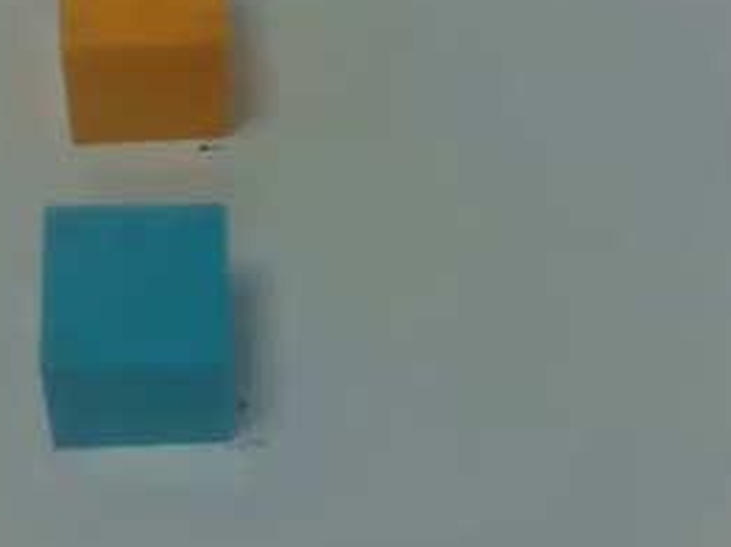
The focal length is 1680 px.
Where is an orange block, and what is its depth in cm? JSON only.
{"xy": [146, 9], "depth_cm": 41.1}
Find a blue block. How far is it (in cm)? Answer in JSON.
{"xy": [140, 333], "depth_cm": 35.8}
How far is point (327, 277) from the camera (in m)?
0.412
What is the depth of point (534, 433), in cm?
38.5
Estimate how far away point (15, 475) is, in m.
0.379
